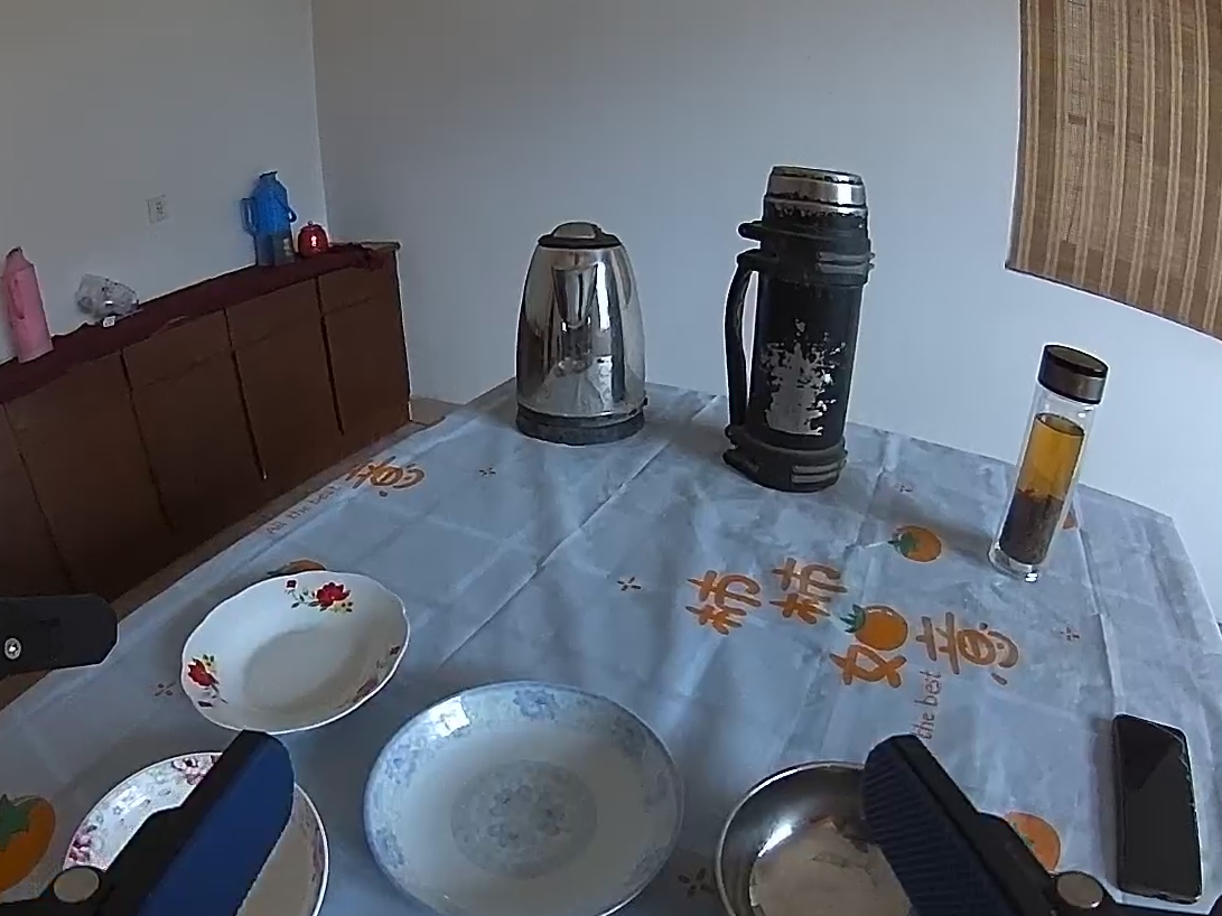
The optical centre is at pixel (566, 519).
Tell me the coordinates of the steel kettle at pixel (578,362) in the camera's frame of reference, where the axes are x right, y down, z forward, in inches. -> [0.1, -8.1, 30.8]
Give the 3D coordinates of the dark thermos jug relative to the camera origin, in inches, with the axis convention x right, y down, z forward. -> [8.4, -5.6, 25.9]
